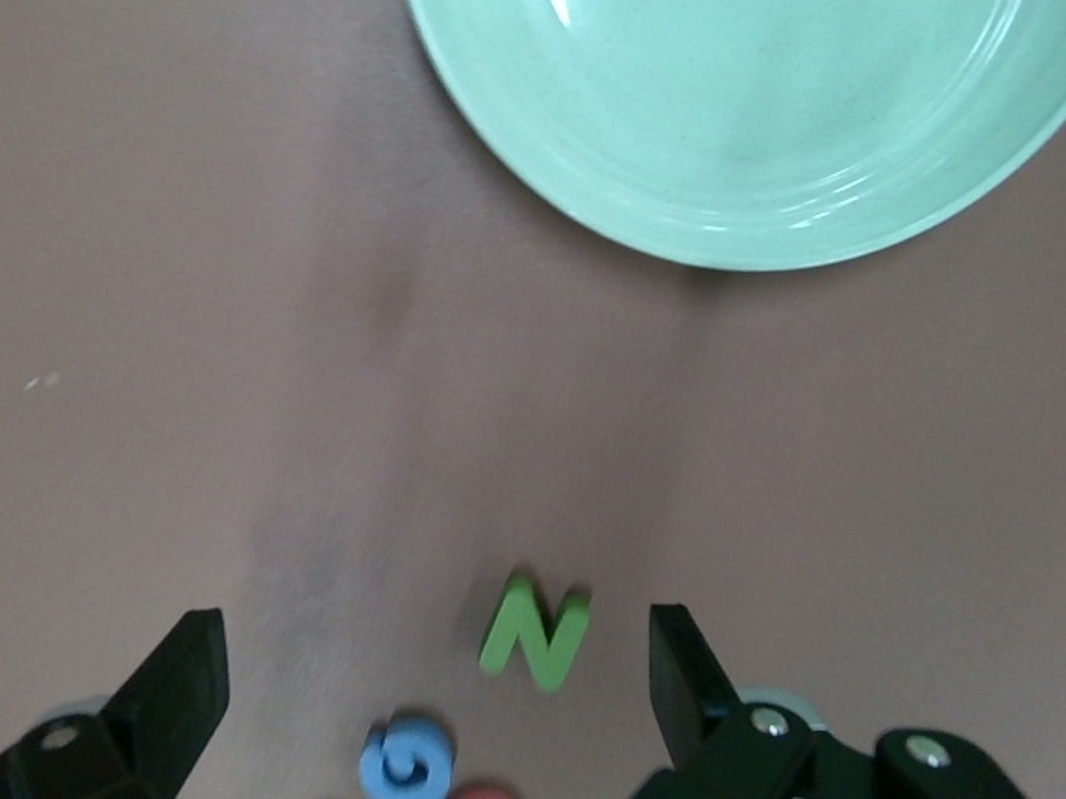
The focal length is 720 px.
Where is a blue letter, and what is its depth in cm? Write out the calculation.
Position in the image: (409, 755)
Edge pixels: (361, 756), (452, 756)
Size in the image = 452 - 361 = 91 px
Actual size ≈ 3.2 cm
Depth = focal length * actual size / size in the image = 720 * 3.2 / 91 = 25.3 cm
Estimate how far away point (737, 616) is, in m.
0.246
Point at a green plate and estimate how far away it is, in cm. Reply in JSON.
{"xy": [722, 78], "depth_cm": 20.9}
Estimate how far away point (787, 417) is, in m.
0.232
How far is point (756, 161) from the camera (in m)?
0.211
